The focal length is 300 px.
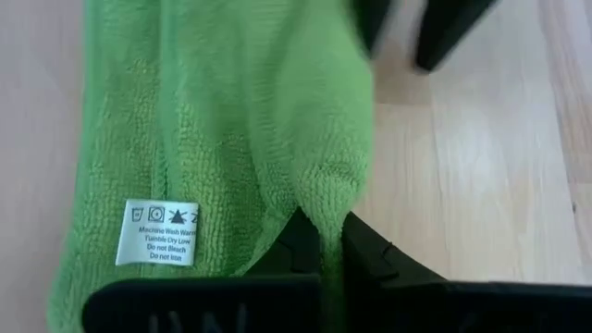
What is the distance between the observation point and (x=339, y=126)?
10.3cm

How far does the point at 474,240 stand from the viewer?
0.158 m

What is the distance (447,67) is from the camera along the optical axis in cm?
17.1

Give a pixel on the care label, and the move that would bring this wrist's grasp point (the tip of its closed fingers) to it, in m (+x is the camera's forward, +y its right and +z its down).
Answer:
[158, 232], offset (-0.005, -0.059, 0.003)

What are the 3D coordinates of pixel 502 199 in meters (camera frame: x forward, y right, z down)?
(0.168, 0.116, 0.017)

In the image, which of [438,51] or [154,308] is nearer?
[154,308]

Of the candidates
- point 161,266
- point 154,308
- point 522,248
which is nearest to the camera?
point 154,308

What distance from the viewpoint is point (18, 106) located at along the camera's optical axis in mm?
105

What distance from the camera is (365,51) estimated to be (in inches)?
4.54

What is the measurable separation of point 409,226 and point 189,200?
10.3cm

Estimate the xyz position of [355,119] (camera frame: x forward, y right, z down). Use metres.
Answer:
(0.106, 0.020, -0.018)

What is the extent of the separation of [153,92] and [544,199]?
220mm

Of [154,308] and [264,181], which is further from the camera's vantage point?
[264,181]

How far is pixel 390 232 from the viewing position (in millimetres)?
143

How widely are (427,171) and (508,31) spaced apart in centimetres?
11.9

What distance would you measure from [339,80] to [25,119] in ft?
0.368

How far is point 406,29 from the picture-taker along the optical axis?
16.6 cm

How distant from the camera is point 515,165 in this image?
17.6cm
